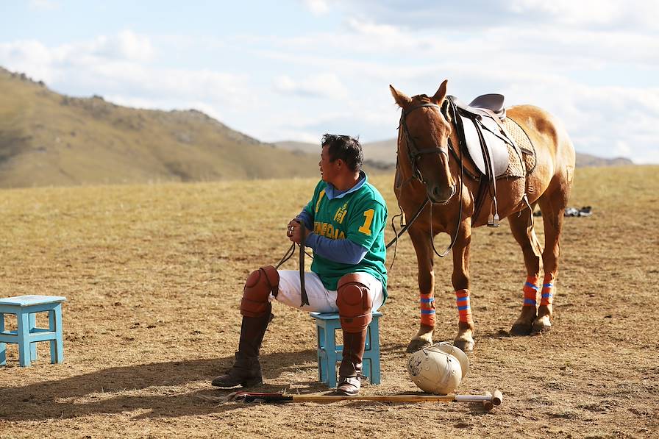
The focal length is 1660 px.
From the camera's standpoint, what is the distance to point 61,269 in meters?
23.4

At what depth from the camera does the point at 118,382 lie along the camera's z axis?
12523 mm

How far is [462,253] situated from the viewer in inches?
565

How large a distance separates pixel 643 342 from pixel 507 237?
1231 centimetres

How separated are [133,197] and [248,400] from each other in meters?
25.0

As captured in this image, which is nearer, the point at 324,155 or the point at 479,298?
the point at 324,155

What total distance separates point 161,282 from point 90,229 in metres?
7.73

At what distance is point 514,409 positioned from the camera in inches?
428

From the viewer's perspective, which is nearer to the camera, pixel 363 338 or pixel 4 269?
pixel 363 338

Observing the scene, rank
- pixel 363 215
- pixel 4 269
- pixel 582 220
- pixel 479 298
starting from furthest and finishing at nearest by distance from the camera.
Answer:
1. pixel 582 220
2. pixel 4 269
3. pixel 479 298
4. pixel 363 215

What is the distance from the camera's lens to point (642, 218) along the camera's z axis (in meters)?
29.6

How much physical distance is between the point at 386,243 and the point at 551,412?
1725 centimetres

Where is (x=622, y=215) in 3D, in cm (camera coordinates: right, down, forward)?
(533, -7, 3016)

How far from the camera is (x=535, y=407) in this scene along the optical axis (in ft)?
36.0

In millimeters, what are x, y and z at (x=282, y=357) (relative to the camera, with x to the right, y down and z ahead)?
(-413, 1196, 14414)

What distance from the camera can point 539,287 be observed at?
16.9 metres

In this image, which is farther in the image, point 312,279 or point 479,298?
point 479,298

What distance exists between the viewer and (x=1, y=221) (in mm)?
30406

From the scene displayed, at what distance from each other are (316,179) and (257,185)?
4268 mm

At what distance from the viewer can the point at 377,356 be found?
12.1 metres

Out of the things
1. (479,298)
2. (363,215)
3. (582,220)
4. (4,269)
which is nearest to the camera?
(363,215)

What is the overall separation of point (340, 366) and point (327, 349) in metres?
0.30

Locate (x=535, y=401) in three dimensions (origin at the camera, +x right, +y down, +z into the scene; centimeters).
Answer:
(140, 124, 1127)
